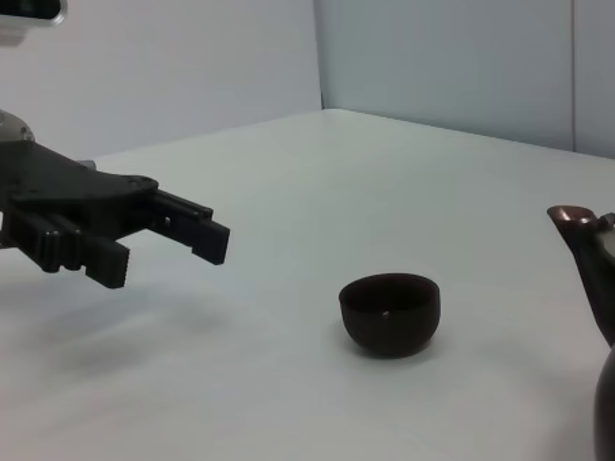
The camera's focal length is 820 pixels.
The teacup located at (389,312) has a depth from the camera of 433 mm.
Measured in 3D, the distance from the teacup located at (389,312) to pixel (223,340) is 92 mm.
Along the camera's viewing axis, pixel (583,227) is 306 mm out.
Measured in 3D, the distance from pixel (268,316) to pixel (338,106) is 616 mm.
